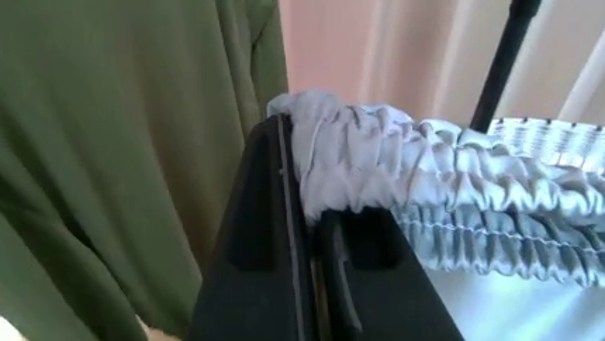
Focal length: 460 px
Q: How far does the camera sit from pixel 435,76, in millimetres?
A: 874 mm
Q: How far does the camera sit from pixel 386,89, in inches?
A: 34.2 in
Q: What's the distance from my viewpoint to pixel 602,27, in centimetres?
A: 95.1 cm
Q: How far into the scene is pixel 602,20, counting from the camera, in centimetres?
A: 93.8 cm
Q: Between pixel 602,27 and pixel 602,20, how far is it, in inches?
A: 0.7 in
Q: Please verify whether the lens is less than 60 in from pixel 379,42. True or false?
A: true
